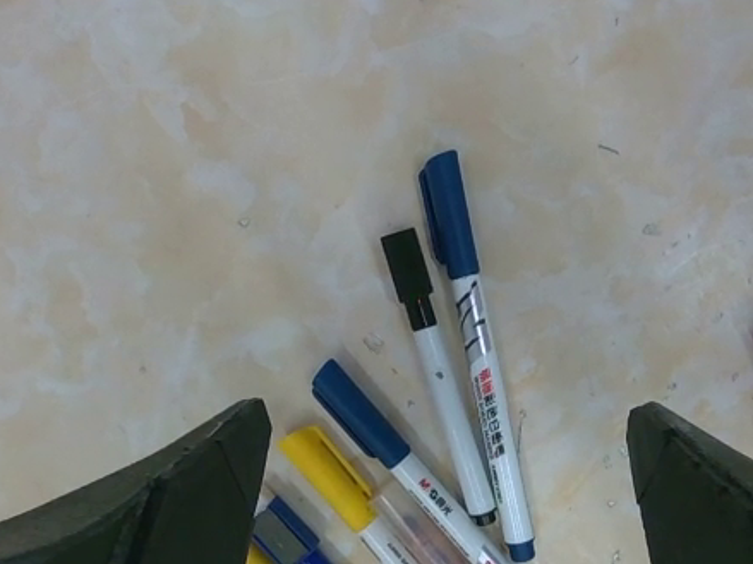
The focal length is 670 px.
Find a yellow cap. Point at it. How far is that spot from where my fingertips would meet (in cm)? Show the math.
Where the fingertips would meet: pixel (450, 421), depth ≈ 14.9 cm
Yellow cap: pixel (306, 446), depth ≈ 22.8 cm
Ahead = object depth − fingertip depth = 22.8 − 14.9 = 7.9 cm
Right of the fingertips ≈ -4.9 cm
Down from the fingertips ≈ 1.9 cm
Straight-line distance = √(ahead² + right² + down²) = √(7.9² + (-4.9)² + 1.9²) = 9.5 cm
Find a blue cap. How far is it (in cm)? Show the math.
Pixel: (439, 179)
Edges: (436, 157), (459, 276)
Apparent size = √((459 − 436)² + (276 − 157)²) = 121 px
Physical size ≈ 4.0 cm
Distance = focal length × physical size ÷ apparent size = 670 × 4.0 ÷ 121 = 22.1 cm
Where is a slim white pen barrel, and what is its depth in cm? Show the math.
Pixel: (458, 429)
Edges: (426, 328), (485, 514)
Apparent size = √((485 − 426)² + (514 − 328)²) = 195 px
Physical size ≈ 6.7 cm
Distance = focal length × physical size ÷ apparent size = 670 × 6.7 ÷ 195 = 23.0 cm
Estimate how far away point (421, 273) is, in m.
0.22
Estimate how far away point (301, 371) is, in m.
0.24
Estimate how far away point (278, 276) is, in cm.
23.5
